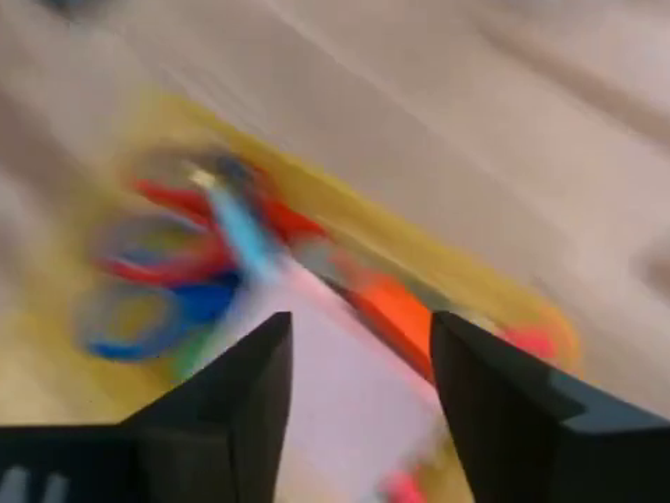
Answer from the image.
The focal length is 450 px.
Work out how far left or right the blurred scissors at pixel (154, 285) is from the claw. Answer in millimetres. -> Should be 84 mm left.
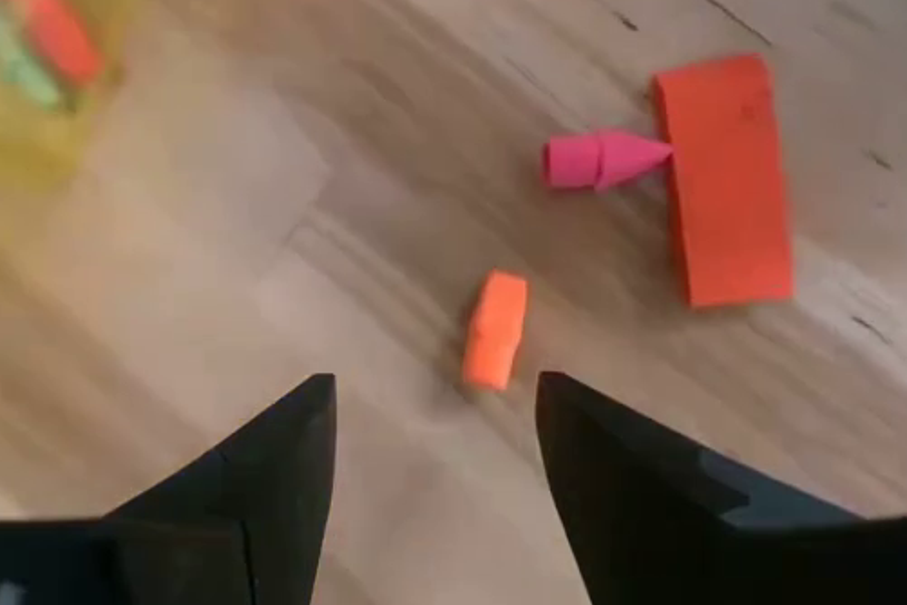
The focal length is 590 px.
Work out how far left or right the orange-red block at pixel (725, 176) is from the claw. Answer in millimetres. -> Should be 60 mm right.
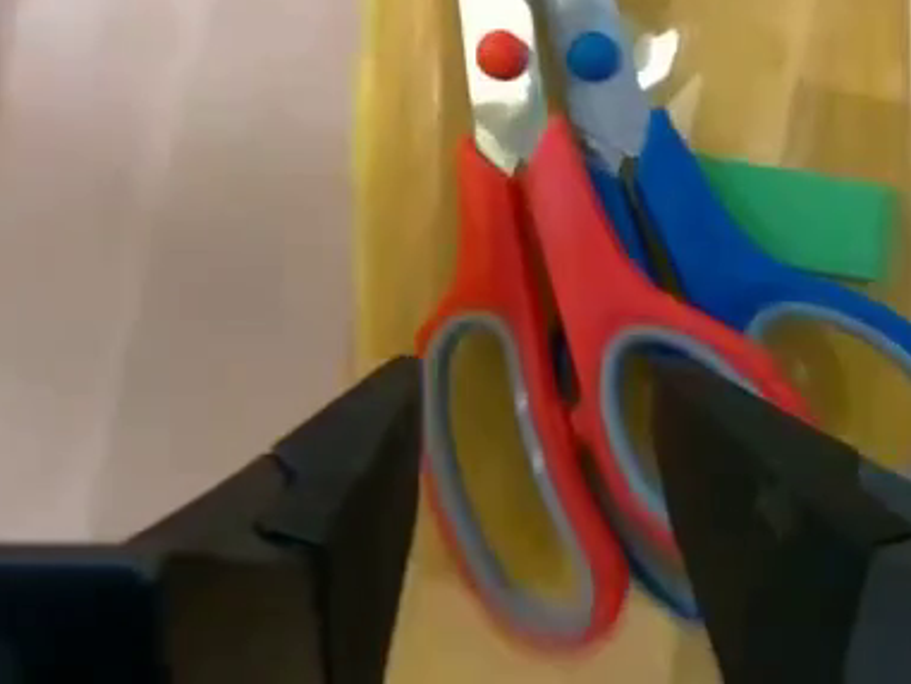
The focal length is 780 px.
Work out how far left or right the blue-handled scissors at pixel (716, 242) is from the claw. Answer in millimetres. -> Should be 30 mm right.
